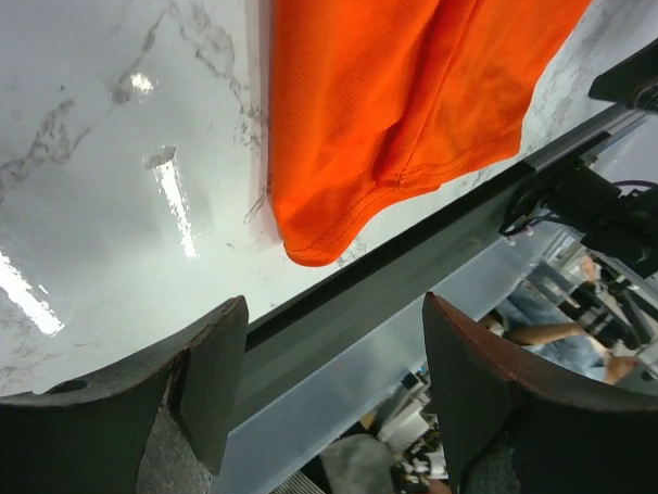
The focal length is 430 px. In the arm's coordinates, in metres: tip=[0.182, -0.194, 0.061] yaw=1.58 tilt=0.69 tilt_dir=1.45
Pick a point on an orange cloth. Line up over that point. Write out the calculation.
Orange cloth: pixel (403, 86)
Spot straight below the gripper: (241, 205)
Error right in the picture ≈ 0.078 m
Error up in the picture ≈ 0.026 m
Picture right, in the arm's axes = (cos(yaw), sin(yaw)) = (cos(1.58), sin(1.58)) = (-0.009, 1.000)
Picture up, in the arm's axes = (-sin(yaw), cos(yaw)) = (-1.000, -0.009)
Move = error right × picture right + error up × picture up = 0.078 × (-0.009, 1.000) + 0.026 × (-1.000, -0.009) = (-0.027, 0.078) m
New position = tip + move = (0.182, -0.194) + (-0.027, 0.078) = (0.155, -0.116) m
Distance to move = √((-0.027)² + 0.078²) = 0.083 m
Lined up before moving (within 0.02 m)? 0.083 ≥ 0.02, so no
